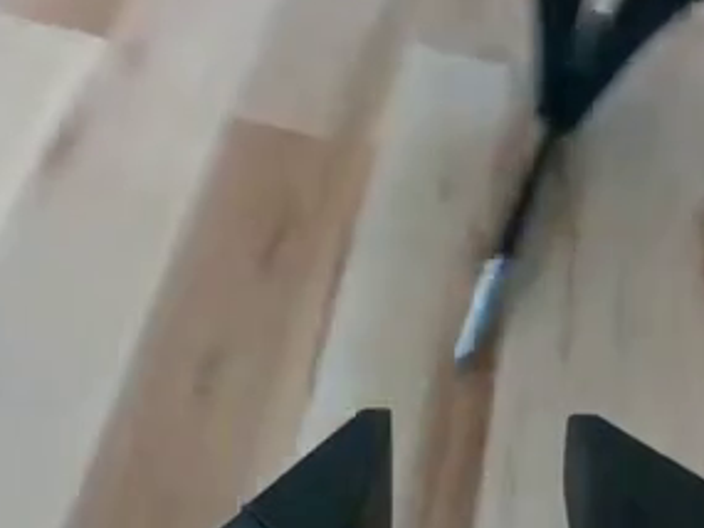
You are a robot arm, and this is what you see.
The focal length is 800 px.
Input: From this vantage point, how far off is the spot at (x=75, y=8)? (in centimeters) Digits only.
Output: 25.8
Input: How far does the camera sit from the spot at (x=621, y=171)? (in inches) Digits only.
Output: 9.5
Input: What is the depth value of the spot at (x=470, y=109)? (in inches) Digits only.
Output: 9.8
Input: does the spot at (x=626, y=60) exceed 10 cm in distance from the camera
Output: Yes
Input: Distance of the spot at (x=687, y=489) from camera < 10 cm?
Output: Yes
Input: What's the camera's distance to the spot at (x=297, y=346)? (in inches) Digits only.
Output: 7.9
